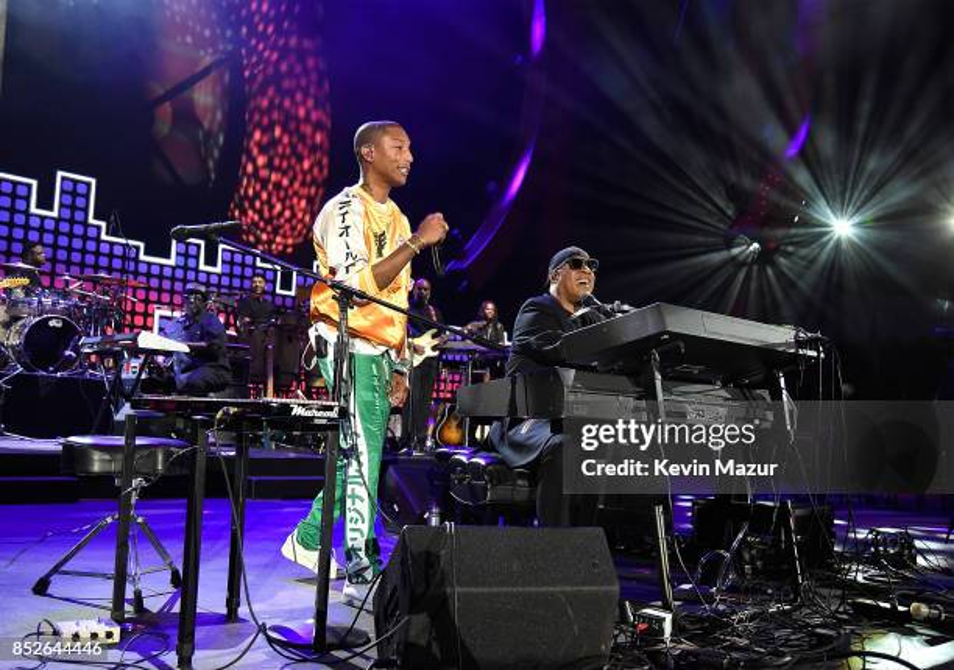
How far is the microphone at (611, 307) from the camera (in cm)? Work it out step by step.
Edge pixels: (582, 300), (633, 310)
Physical size across the view ~ 20.7 cm
Size in the image = sqrt((633 - 582)**2 + (310 - 300)**2) = 52 px
Focal length ~ 760 px
Depth = focal length * physical size / size in the image = 760 * 20.7 / 52 = 302.5 cm
